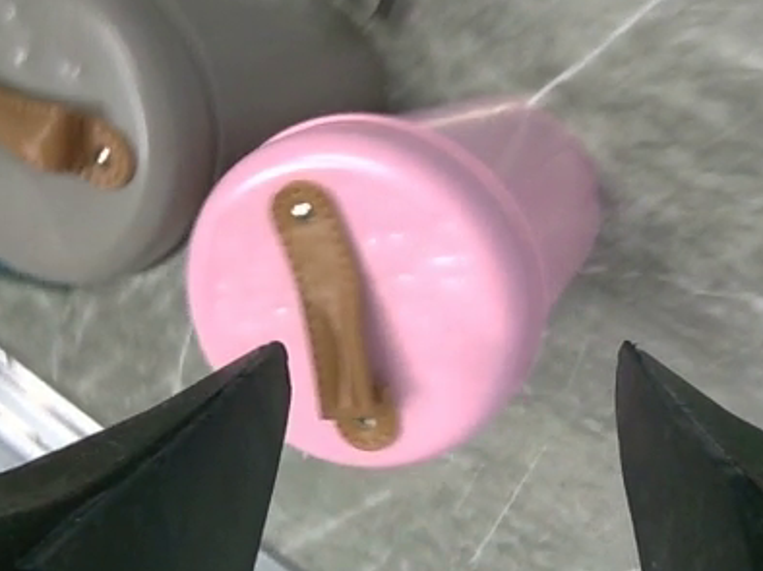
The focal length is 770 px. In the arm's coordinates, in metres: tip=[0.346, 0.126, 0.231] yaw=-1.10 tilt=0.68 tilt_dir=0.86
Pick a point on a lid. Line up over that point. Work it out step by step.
Lid: pixel (59, 60)
Spot straight below the gripper: (527, 278)
Offset right in the picture ≈ -0.140 m
Offset up in the picture ≈ 0.059 m
Picture right, in the arm's axes = (cos(yaw), sin(yaw)) = (cos(-1.10), sin(-1.10)) = (0.454, -0.891)
Picture up, in the arm's axes = (-sin(yaw), cos(yaw)) = (0.891, 0.454)
Move = offset right · picture right + offset up · picture up = -0.140 · (0.454, -0.891) + 0.059 · (0.891, 0.454) = (-0.011, 0.152) m
Target = tip + move = (0.346, 0.126) + (-0.011, 0.152) = (0.335, 0.278) m
Distance to move = √((-0.011)² + 0.152²) = 0.152 m
Already lined up (within 0.02 m)? 0.152 ≥ 0.02, so no
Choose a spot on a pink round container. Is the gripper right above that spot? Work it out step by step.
Pink round container: pixel (467, 204)
Spot straight below the gripper: (527, 278)
Offset right in the picture ≈ -0.016 m
Offset up in the picture ≈ 0.021 m
Picture right, in the arm's axes = (cos(yaw), sin(yaw)) = (cos(-1.10), sin(-1.10)) = (0.454, -0.891)
Picture up, in the arm's axes = (-sin(yaw), cos(yaw)) = (0.891, 0.454)
Move = offset right · picture right + offset up · picture up = -0.016 · (0.454, -0.891) + 0.021 · (0.891, 0.454) = (0.011, 0.024) m
Target = tip + move = (0.346, 0.126) + (0.011, 0.024) = (0.357, 0.150) m
Distance to move = √(0.011² + 0.024²) = 0.026 m
Lined up (within 0.02 m)? 0.026 ≥ 0.02, so no
